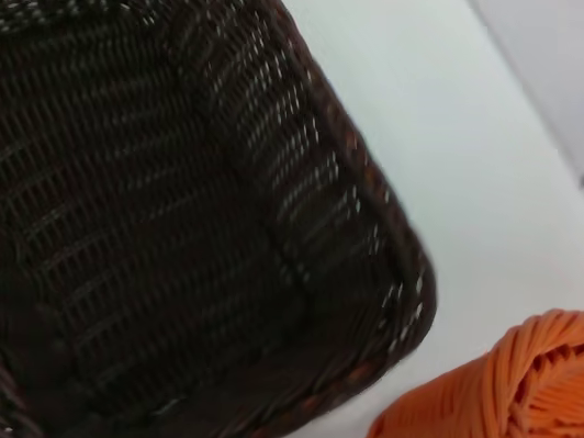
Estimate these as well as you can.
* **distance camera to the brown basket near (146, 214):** 0.383 metres
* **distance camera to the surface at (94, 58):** 0.407 metres
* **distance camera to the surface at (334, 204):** 0.372 metres
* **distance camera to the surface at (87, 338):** 0.345 metres
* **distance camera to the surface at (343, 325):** 0.366 metres
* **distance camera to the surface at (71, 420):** 0.294 metres
